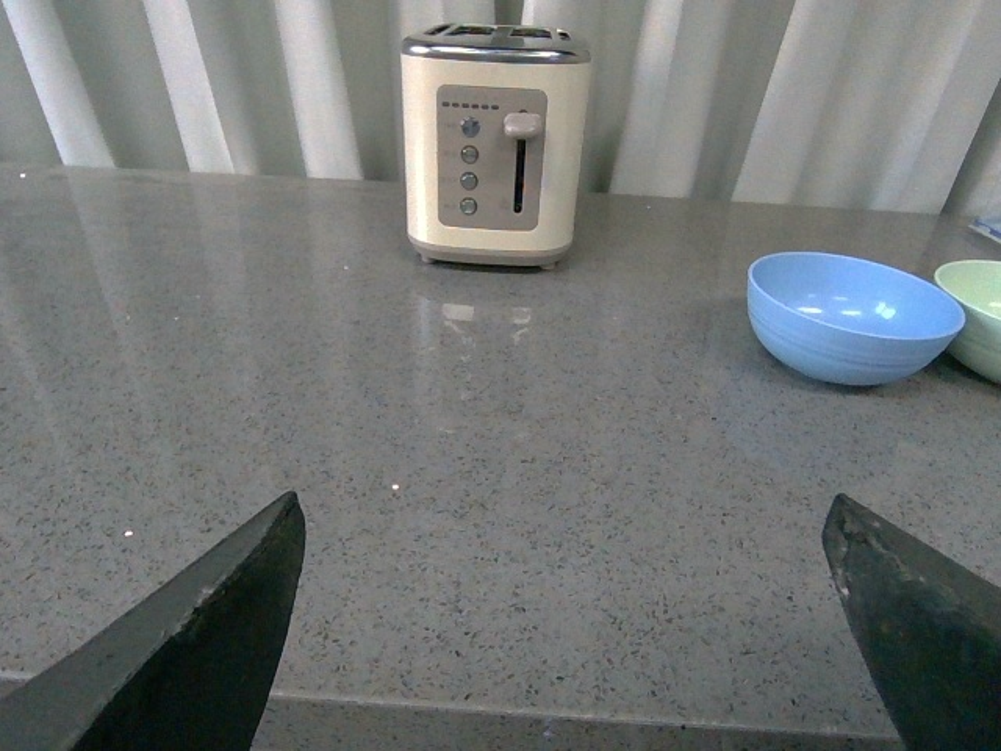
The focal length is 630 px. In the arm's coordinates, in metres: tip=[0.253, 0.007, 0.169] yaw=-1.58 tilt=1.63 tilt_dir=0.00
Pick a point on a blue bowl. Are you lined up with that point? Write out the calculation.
Blue bowl: pixel (821, 329)
Going straight down, the gripper lands: below the image
Gap right in the image ~ 0.184 m
Gap up in the image ~ 0.262 m
Image right, in the arm's axes = (cos(yaw), sin(yaw)) = (cos(-1.58), sin(-1.58)) = (-0.009, -1.000)
Image up, in the arm's axes = (-sin(yaw), cos(yaw)) = (1.000, -0.009)
Move = gap right * image right + gap up * image up = 0.184 * (-0.009, -1.000) + 0.262 * (1.000, -0.009) = (0.260, -0.186) m
Target = tip + move = (0.253, 0.007) + (0.260, -0.186) = (0.513, -0.179) m
Distance to move = sqrt(0.260**2 + (-0.186)**2) = 0.320 m
Lined up (within 0.02 m)? 0.320 >= 0.02, so no
